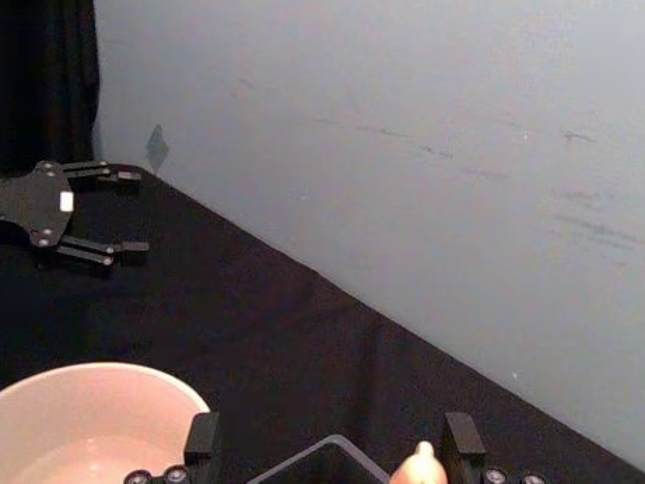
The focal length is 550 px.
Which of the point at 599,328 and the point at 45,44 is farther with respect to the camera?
the point at 45,44

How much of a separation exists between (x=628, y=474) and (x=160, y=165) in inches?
28.37

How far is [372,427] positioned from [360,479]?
204mm

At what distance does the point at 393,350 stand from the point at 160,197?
439 mm

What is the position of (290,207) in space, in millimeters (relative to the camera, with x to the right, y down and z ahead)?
(-38, -40, 652)

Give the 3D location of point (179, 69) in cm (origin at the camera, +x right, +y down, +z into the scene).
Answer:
(-19.8, -23.9, 76.1)

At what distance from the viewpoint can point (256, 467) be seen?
14.18 inches

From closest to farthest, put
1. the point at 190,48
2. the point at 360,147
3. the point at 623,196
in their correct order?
the point at 623,196
the point at 360,147
the point at 190,48

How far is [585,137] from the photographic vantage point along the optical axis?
40.1 centimetres

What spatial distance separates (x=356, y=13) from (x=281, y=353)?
324mm

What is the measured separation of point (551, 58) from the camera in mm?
407

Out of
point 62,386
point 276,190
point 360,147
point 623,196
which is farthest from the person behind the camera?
point 276,190

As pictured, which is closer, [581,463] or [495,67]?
[581,463]

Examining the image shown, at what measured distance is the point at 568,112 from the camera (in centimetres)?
40.6

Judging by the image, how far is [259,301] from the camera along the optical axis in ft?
1.83

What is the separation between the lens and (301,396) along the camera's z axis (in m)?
0.43

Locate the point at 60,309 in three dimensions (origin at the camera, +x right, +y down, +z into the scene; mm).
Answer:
(-241, 63, 498)

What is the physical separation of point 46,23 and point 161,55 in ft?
0.80

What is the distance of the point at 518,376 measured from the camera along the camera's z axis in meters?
0.48

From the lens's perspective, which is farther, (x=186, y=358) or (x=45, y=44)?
(x=45, y=44)

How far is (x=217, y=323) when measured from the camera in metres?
0.51

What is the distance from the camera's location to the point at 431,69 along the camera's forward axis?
1.573ft

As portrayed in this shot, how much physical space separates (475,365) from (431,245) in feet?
0.39
